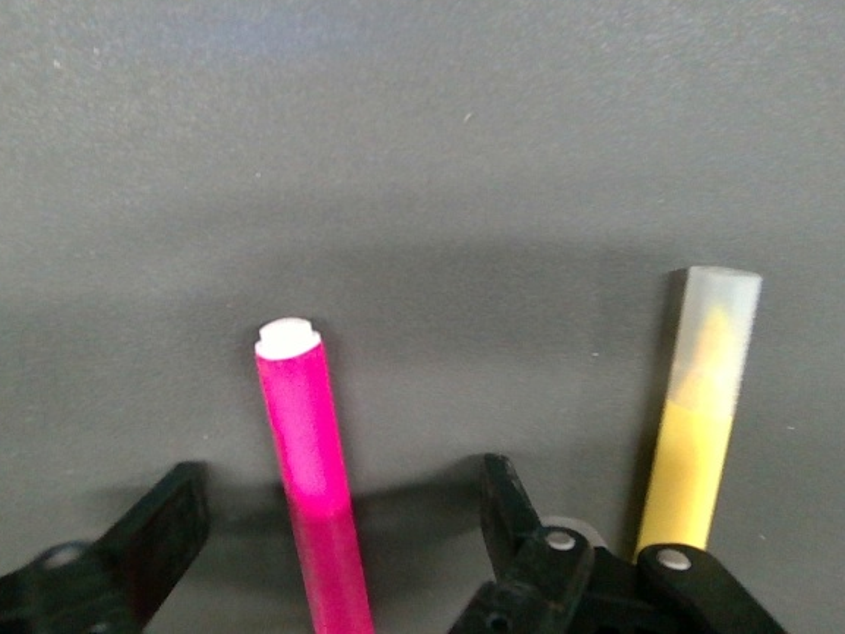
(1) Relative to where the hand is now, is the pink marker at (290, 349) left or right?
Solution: Left.
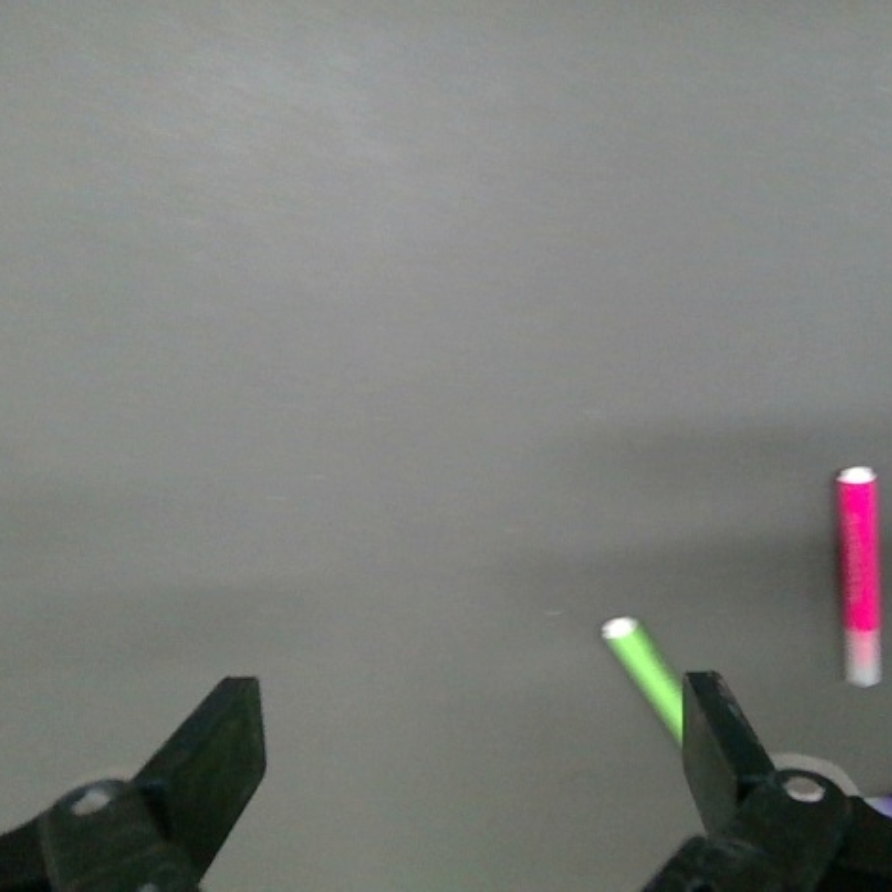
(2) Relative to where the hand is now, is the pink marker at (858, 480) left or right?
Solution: Right.
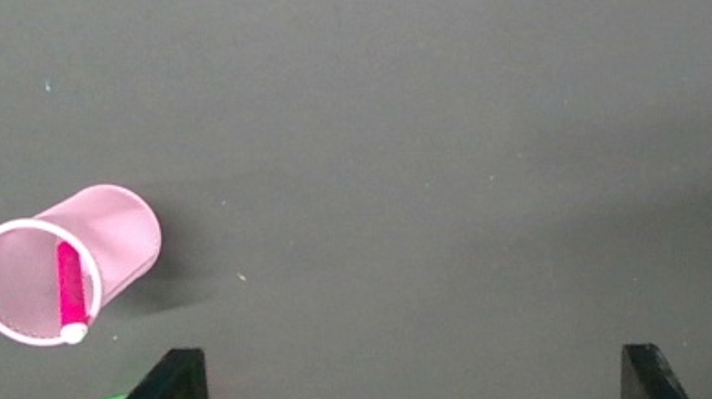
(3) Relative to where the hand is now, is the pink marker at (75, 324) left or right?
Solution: Left.
